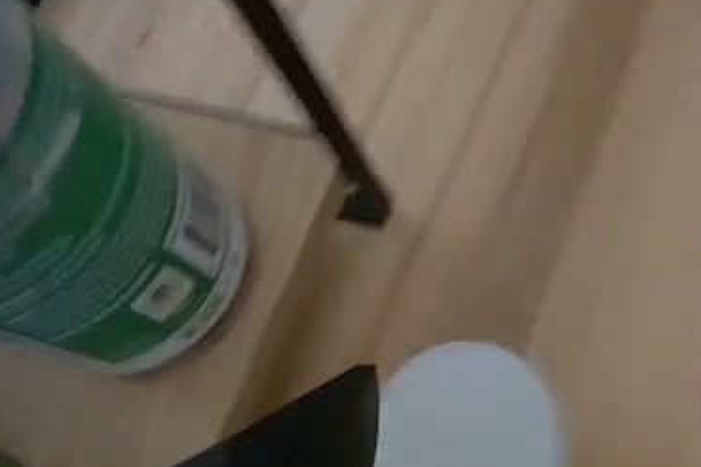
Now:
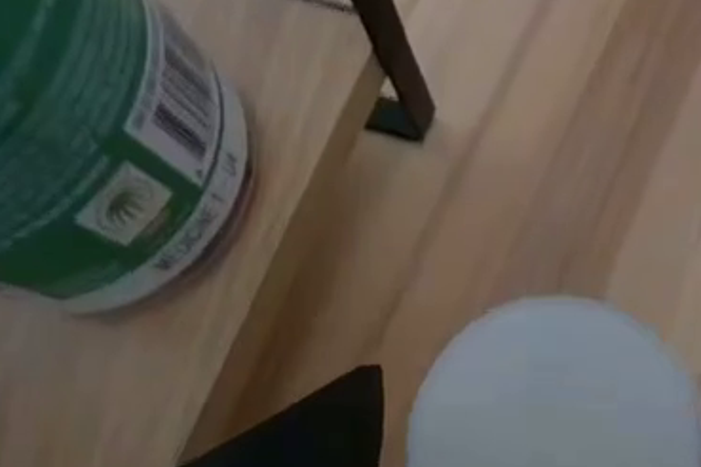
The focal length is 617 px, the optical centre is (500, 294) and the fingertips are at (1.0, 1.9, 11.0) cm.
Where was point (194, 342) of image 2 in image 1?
[208, 391]
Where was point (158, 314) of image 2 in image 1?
[181, 373]
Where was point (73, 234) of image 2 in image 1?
[128, 316]
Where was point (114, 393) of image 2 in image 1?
[149, 434]
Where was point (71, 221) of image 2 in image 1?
[128, 307]
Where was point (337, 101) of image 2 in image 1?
[312, 206]
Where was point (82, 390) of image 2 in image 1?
[124, 432]
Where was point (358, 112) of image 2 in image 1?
[329, 211]
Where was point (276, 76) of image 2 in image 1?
[265, 193]
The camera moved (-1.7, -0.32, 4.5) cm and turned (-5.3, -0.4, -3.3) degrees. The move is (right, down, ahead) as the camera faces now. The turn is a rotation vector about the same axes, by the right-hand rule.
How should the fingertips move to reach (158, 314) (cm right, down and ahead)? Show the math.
Same point in image 1: (181, 373)
Lens distortion: small
With the camera's turn undone = (181, 373) rotated by (5.3, 0.4, 3.3) degrees = (186, 297)
Parallax in x = 186 - 158 = 28 px
Pixels from centre = 186 - 500 = -314 px
Depth = (focal length * move right - pixels from centre * move ahead) / parallax = (617 * (-1.7) - (-314) * 4.5) / 28 = (-1048.9 - (-1413)) / 28 = 364.1 / 28 = 13.0 cm
Right of the camera = (x - centre x) * depth / focal length = (158 - 500) * 13.0 / 617 = -7.2 cm
Down from the camera = (y - centre y) * depth / focal length = (314 - 294) * 13.0 / 617 = 0.4 cm
From the fingertips = (right, down, depth) - fingertips = (-7.2, 0.4, 13.0) - (1.0, 1.9, 11.0) = (-8.2, -1.5, 2.0) cm
Between the fingers? no
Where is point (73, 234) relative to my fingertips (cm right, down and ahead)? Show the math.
Same point in image 1: (128, 316)
Lens distortion: small
With the camera's turn undone = (128, 316) rotated by (5.3, 0.4, 3.3) degrees = (134, 238)
Parallax in x = 134 - 73 = 61 px
Pixels from centre = 134 - 500 = -366 px
Depth = (focal length * move right - pixels from centre * move ahead) / parallax = (617 * (-1.7) - (-366) * 4.5) / 61 = (-1048.9 - (-1647)) / 61 = 598.1 / 61 = 9.8 cm
Right of the camera = (x - centre x) * depth / focal length = (73 - 500) * 9.8 / 617 = -6.8 cm
Down from the camera = (y - centre y) * depth / focal length = (234 - 294) * 9.8 / 617 = -1.0 cm
From the fingertips = (right, down, depth) - fingertips = (-6.8, -1.0, 9.8) - (1.0, 1.9, 11.0) = (-7.8, -2.9, -1.2) cm
Between the fingers? no
